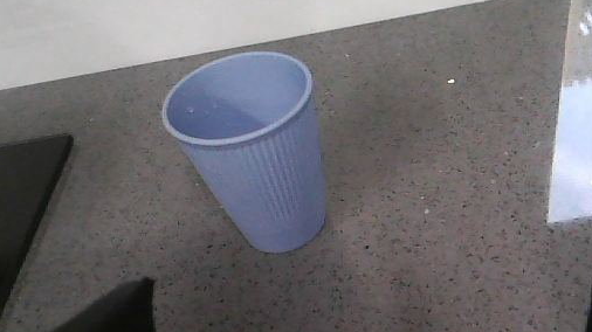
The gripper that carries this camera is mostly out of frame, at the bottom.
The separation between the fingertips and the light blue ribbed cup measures twenty-six centimetres.
